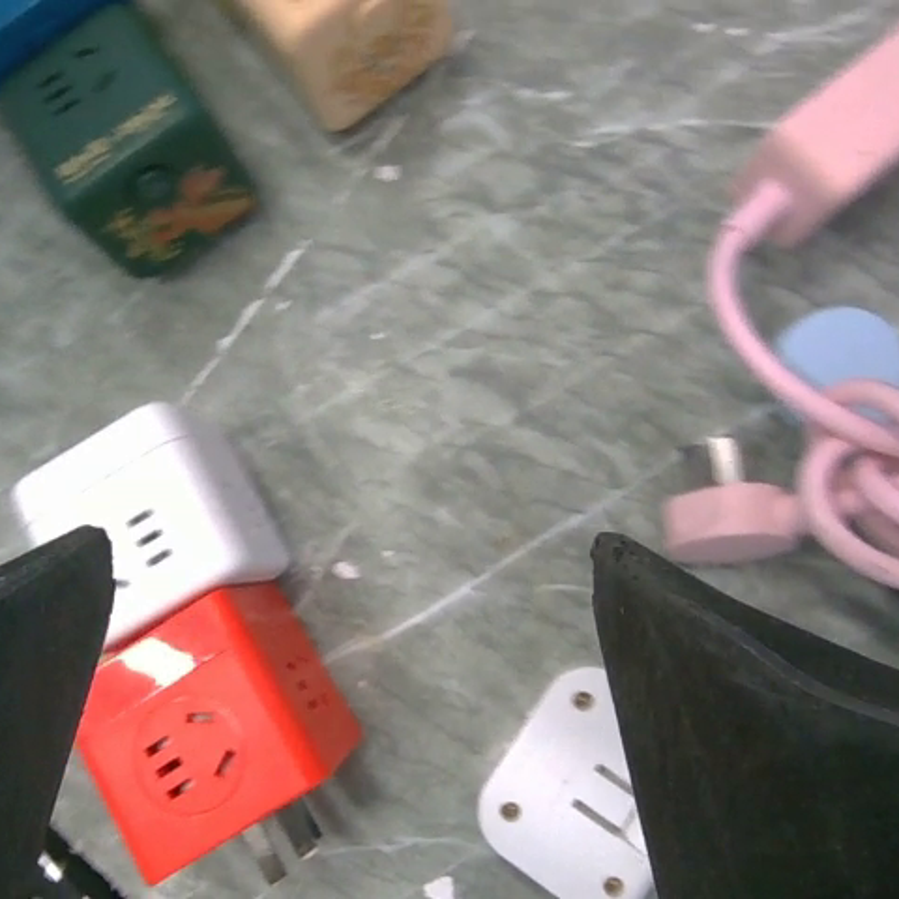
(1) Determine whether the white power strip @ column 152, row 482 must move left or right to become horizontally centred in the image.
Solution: right
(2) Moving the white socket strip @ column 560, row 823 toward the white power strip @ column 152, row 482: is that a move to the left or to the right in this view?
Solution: left
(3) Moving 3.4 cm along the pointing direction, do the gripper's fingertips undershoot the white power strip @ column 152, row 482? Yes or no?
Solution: yes
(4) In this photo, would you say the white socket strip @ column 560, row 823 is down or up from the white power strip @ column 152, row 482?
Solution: down
